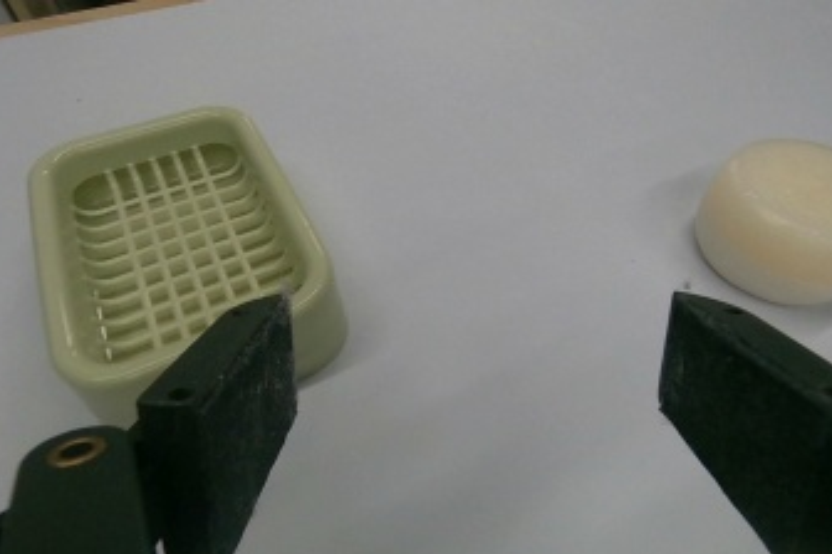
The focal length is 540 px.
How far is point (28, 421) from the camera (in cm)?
17.2
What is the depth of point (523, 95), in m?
0.289
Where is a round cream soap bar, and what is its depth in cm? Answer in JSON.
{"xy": [801, 228], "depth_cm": 18.6}
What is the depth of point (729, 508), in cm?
15.8
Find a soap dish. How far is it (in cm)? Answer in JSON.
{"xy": [174, 231], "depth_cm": 20.4}
